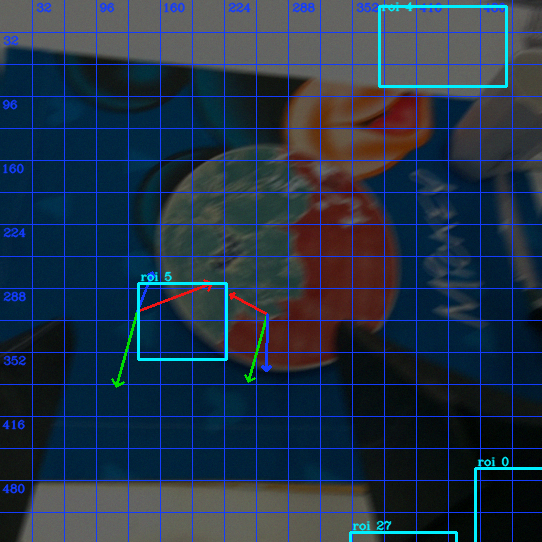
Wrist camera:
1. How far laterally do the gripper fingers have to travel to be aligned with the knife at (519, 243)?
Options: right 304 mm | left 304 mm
right 304 mm
